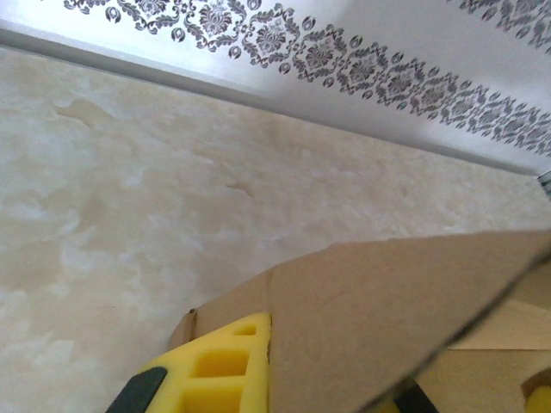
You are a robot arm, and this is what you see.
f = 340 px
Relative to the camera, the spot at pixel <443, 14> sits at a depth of 13.8in.
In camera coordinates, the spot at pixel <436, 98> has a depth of 17.8in.
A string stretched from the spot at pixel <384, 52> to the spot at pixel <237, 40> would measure 6.6in.
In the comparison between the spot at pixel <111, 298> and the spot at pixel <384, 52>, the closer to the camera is the spot at pixel <111, 298>.
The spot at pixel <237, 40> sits 13.7in from the camera.
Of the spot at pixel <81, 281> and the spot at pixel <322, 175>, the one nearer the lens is the spot at pixel <81, 281>.
